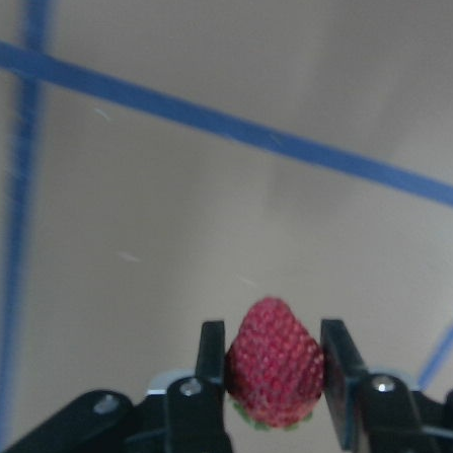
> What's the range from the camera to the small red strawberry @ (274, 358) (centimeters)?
About 14cm.
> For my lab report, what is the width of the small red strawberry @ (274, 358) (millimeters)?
About 29mm.
